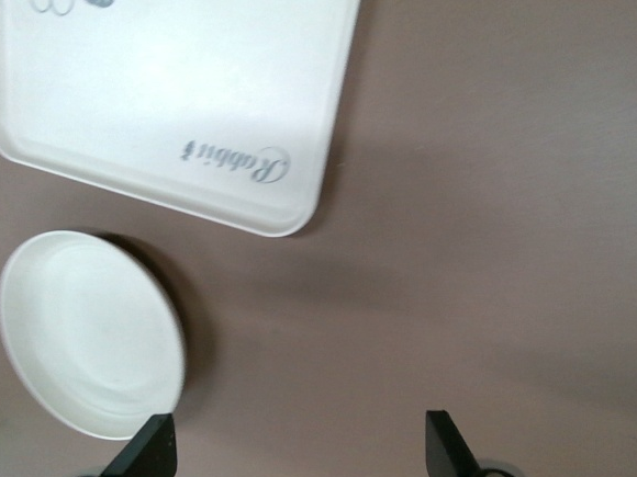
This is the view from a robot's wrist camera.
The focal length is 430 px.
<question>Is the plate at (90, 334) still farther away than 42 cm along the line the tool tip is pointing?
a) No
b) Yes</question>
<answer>a</answer>
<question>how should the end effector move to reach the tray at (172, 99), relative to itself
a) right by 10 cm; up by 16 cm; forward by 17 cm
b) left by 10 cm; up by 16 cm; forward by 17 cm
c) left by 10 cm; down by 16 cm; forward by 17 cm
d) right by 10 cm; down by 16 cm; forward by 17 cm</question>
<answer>b</answer>
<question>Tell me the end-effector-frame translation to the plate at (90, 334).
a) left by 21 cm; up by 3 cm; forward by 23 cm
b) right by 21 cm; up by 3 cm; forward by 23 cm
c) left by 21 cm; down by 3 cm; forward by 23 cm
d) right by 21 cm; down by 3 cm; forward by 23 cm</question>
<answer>c</answer>
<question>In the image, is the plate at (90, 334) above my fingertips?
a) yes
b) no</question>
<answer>a</answer>
